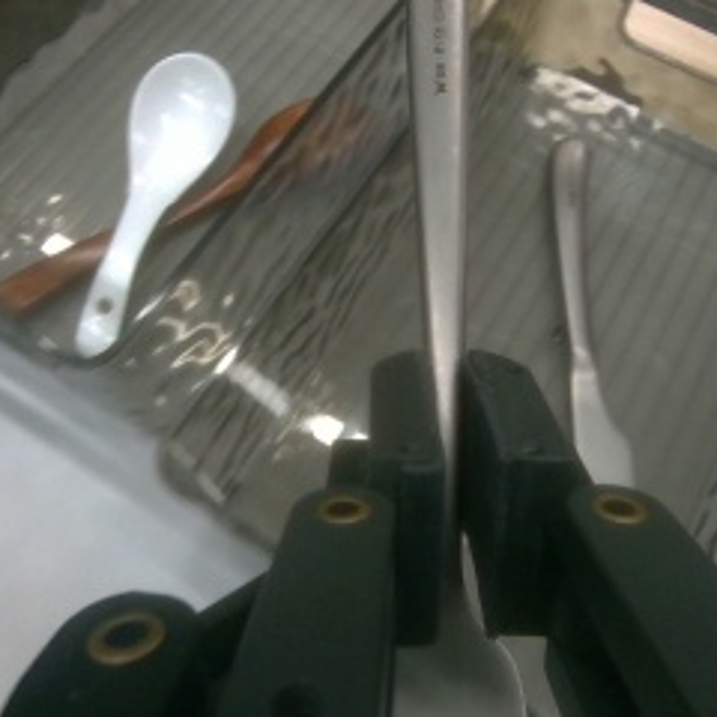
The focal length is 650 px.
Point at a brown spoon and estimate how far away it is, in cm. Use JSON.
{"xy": [22, 291], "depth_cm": 24.6}
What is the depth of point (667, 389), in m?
0.256
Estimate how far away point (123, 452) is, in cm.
23.6
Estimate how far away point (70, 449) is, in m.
0.236
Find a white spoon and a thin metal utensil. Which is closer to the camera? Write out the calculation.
White spoon: at (183, 97), depth ≈ 27.0 cm
Thin metal utensil: at (601, 443), depth ≈ 24.5 cm
Depths: 24.5 < 27.0
Closer to the camera: thin metal utensil
